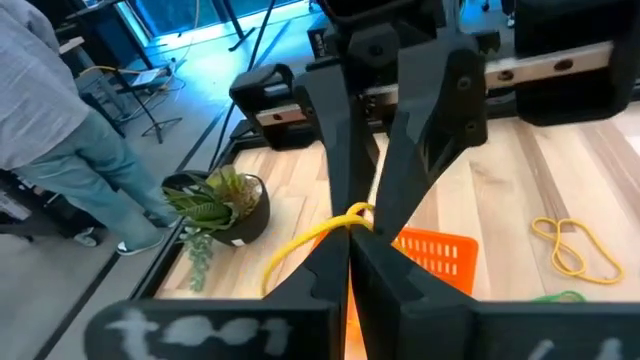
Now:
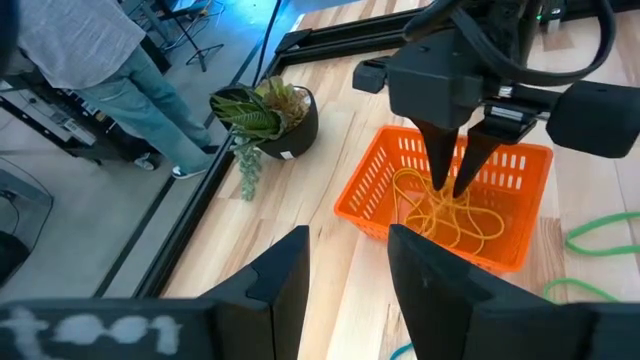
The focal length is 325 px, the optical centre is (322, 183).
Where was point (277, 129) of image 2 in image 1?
[228, 219]
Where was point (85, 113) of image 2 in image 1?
[21, 186]
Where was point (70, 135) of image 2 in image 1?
[1, 210]
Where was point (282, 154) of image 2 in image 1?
[233, 242]
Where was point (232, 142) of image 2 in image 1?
[182, 230]
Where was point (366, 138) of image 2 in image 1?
[316, 222]
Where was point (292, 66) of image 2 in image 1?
[246, 150]
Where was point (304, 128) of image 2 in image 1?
[256, 216]
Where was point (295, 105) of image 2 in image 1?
[246, 194]
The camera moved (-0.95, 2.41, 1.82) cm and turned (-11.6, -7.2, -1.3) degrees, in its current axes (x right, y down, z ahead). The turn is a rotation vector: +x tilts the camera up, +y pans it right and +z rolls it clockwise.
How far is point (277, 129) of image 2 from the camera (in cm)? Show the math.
Same point in image 1: (228, 219)
Lens distortion: small
Without the rotation = (228, 219) rotated by (11.6, 7.2, 1.3) degrees = (271, 151)
Parallax in y = 151 - 129 = 22 px
Pixels from centre = 151 - 183 = -32 px
Depth = (focal length × move down - pixels from centre × move ahead) / parallax = (325 × 2.41 - (-32) × 1.82) / 22 = (783.25 - (-58.24)) / 22 = 841.49 / 22 = 38.2 cm
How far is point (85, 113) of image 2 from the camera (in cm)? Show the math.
Same point in image 1: (21, 186)
Lens distortion: small
Without the rotation = (21, 186) rotated by (11.6, 7.2, 1.3) degrees = (85, 116)
Parallax in y = 116 - 113 = 3 px, too small to triangulate
Depth by eye ≈ 180.6 cm
